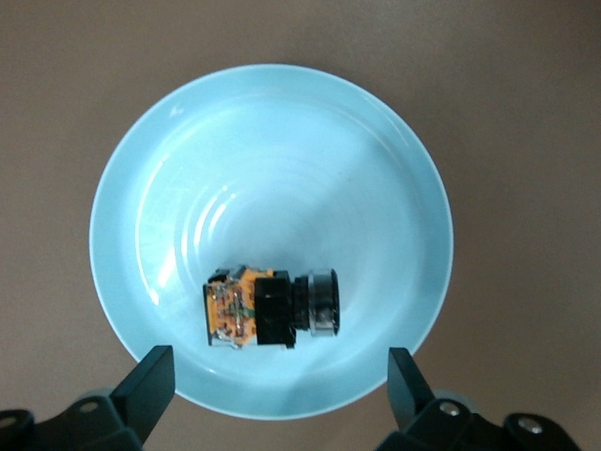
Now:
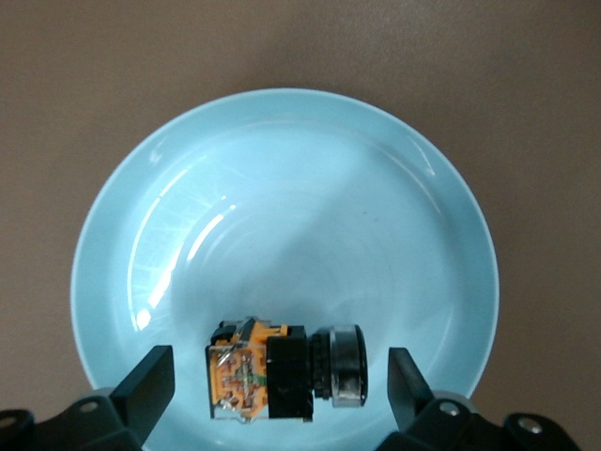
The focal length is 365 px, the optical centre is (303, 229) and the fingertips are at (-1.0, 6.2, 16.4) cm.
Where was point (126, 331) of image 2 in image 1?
[136, 279]
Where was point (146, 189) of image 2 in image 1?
[151, 153]
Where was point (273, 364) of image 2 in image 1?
[260, 299]
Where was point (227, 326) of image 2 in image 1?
[222, 271]
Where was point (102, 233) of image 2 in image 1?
[113, 194]
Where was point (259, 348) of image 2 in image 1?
[248, 285]
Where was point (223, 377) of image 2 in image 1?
[218, 310]
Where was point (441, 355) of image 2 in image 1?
[407, 298]
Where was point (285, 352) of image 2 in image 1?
[270, 290]
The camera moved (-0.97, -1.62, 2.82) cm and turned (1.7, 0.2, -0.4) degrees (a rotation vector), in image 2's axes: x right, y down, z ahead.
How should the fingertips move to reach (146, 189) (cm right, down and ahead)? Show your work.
Match in image 1: (151, 153)
Lens distortion: small
Without the rotation = (151, 153) rotated by (-1.7, -0.2, 0.4) degrees = (151, 163)
Parallax in y = 163 − 189 = -26 px
Pixels from centre = 163 − 229 = -66 px
Depth = (focal length × move down − pixels from centre × move ahead) / parallax = (365 × (-1.62) − (-66) × 2.82) / (-26) = (-591.3 − (-186.12)) / (-26) = -405.18 / (-26) = 15.6 cm
Right of the camera = (x − centre x) × depth / focal length = (146 − 303) × 15.6 / 365 = -6.7 cm
Down from the camera = (y − centre y) × depth / focal length = (189 − 229) × 15.6 / 365 = -1.7 cm
Offset = (right, down, depth) − fingertips = (-6.7, -1.7, 15.6) − (-1.0, 6.2, 16.4) = (-5.7, -7.9, -0.8) cm
Between the fingers? no
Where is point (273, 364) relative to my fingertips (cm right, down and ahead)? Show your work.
Match in image 1: (260, 299)
Lens distortion: small
Without the rotation = (260, 299) rotated by (-1.7, -0.2, 0.4) degrees = (258, 310)
Parallax in y = 310 − 364 = -54 px
Pixels from centre = 310 − 229 = 81 px
Depth = (focal length × move down − pixels from centre × move ahead) / parallax = (365 × (-1.62) − 81 × 2.82) / (-54) = (-591.3 − 228.42) / (-54) = -819.72 / (-54) = 15.2 cm
Right of the camera = (x − centre x) × depth / focal length = (273 − 303) × 15.2 / 365 = -1.2 cm
Down from the camera = (y − centre y) × depth / focal length = (364 − 229) × 15.2 / 365 = 5.6 cm
Offset = (right, down, depth) − fingertips = (-1.2, 5.6, 15.2) − (-1.0, 6.2, 16.4) = (-0.2, -0.6, -1.2) cm
Between the fingers? yes
